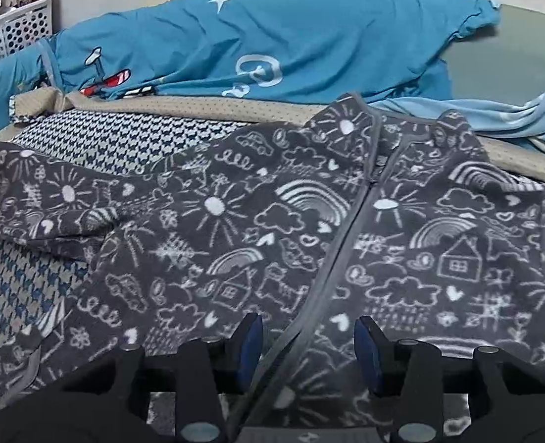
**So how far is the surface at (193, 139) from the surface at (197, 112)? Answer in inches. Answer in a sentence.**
The 3D distance between the surface at (193, 139) and the surface at (197, 112) comes to 3.2 inches.

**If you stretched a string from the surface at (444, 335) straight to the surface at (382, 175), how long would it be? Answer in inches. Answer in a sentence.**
The estimated distance from the surface at (382, 175) to the surface at (444, 335) is 6.1 inches.

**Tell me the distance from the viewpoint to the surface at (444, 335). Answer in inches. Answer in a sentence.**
The surface at (444, 335) lies at roughly 7.8 inches from the camera.

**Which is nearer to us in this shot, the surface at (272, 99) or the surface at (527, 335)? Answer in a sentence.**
Comparing the surface at (272, 99) with the surface at (527, 335), the nearer to the camera is the surface at (527, 335).

